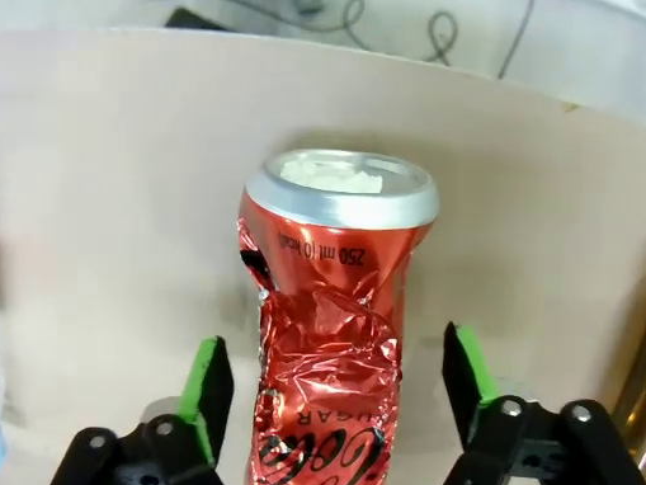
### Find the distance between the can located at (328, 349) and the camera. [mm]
114 millimetres

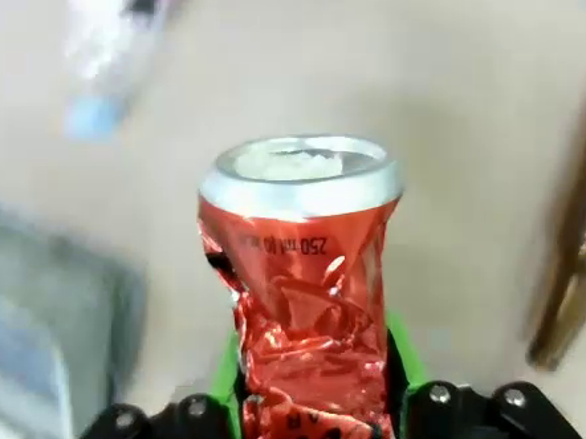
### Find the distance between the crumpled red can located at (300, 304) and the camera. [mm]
118 millimetres

